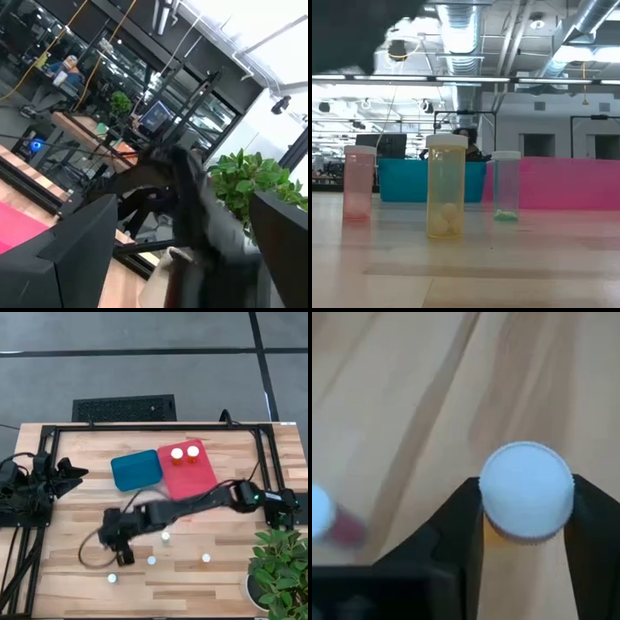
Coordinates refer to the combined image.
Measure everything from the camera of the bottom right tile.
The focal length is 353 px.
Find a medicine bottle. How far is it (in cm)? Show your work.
Location: (526, 491)
Edge pixels: (526, 441), (526, 545)
Span in pixels = 545 - 441 = 104 px
Physical span: about 3.0 cm
Distance = focal length * physical span / span in pixels = 353 * 3.0 / 104 = 10.2 cm
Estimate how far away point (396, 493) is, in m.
0.221
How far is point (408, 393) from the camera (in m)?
0.252
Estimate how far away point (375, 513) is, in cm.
21.6
